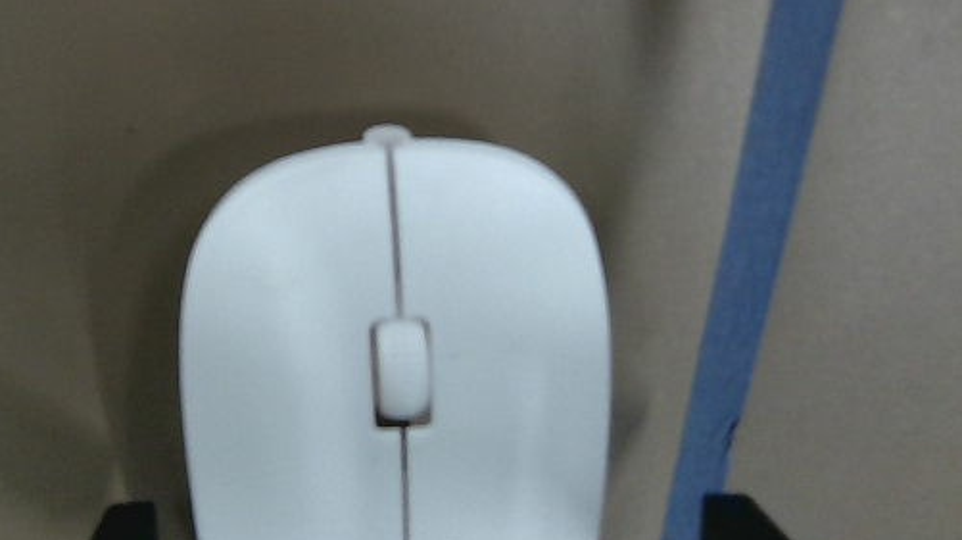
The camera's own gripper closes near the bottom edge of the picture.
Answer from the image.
The gripper needs to line up with the mouse; what side-to-side move does that take? I need it in cm. Number only. Use signs: + is right. Answer: -0.7
the depth at the mouse? I need it in cm. Number only. Answer: 11.7
